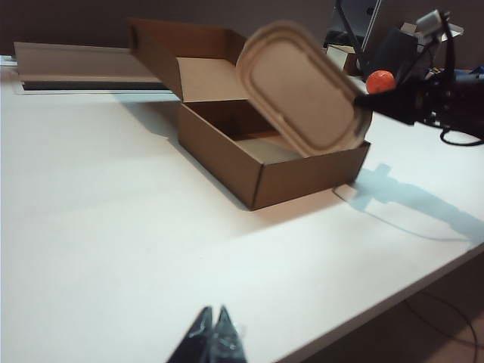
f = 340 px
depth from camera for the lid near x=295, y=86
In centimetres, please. 47.3 centimetres.
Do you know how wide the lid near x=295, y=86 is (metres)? I'd put it at 0.117 metres.
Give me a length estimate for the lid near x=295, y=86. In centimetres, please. 20.2 centimetres end to end.
